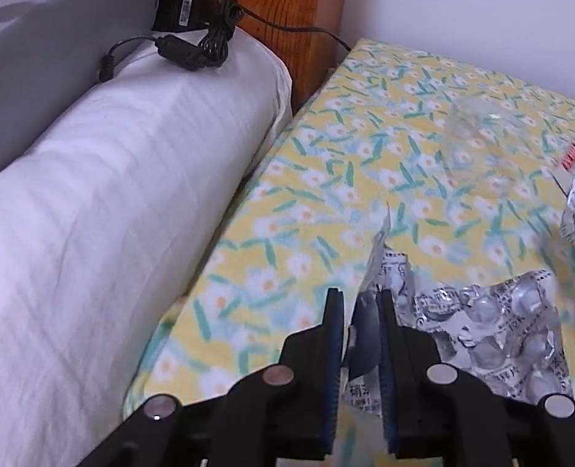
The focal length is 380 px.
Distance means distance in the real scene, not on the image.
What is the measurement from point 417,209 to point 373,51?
0.275m

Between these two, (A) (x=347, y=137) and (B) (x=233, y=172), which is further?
(A) (x=347, y=137)

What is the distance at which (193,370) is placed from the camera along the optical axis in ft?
0.590

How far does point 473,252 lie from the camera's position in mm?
237

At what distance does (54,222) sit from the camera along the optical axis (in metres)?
0.175

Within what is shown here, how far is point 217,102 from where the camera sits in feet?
0.919

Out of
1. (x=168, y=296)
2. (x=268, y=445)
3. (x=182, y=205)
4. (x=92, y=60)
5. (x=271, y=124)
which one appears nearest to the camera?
(x=268, y=445)

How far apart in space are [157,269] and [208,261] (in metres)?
0.032

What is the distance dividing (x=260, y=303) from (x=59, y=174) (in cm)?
14.3

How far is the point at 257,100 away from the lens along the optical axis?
1.043 feet

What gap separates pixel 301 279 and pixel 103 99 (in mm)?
198

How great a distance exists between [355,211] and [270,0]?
0.256 m

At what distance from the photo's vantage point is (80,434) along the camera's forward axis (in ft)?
0.479

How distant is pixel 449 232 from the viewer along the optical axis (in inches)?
9.73

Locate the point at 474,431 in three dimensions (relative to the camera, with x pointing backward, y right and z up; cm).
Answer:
(-5.5, 3.2, -3.7)

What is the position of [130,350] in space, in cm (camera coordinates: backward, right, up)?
(-18.3, -8.6, -6.1)

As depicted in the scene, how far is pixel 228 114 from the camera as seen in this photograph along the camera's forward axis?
284mm

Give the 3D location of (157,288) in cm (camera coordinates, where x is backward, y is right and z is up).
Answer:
(-20.5, -7.5, -3.1)

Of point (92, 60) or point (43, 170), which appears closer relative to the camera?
point (43, 170)

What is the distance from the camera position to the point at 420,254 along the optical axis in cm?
23.4

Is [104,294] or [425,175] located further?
[425,175]

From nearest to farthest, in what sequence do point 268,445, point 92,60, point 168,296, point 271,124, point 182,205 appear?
point 268,445, point 168,296, point 182,205, point 92,60, point 271,124

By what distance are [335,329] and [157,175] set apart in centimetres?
16.8
